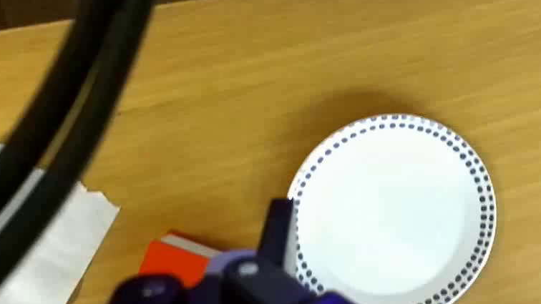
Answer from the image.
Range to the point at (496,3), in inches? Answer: ~24.1in.
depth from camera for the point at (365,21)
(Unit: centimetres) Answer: ~60.8cm.
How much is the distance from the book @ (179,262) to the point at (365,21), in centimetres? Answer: ~34.4cm.
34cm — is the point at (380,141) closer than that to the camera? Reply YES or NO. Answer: NO.
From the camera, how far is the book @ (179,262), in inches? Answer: ~23.0in.
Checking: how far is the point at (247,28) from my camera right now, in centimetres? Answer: ~60.3cm.
